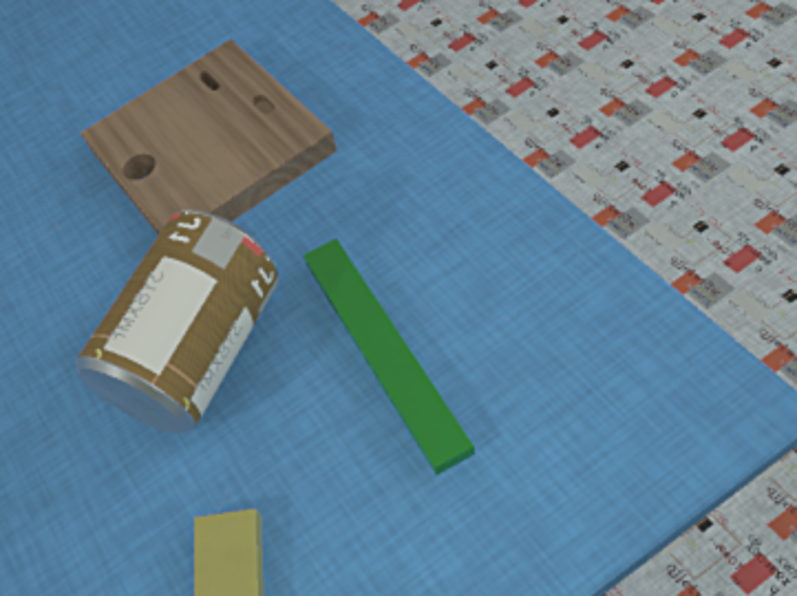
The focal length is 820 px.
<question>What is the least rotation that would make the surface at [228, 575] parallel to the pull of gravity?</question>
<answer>90°.</answer>
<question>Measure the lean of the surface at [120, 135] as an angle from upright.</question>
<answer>90°.</answer>
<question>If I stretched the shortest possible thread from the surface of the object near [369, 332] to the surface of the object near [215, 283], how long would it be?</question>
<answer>2.5cm.</answer>
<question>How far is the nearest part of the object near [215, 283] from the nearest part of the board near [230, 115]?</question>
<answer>2.1cm.</answer>
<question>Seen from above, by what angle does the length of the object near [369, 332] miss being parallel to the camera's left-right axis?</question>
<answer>61°.</answer>
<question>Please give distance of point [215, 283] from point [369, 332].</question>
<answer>9.4cm.</answer>
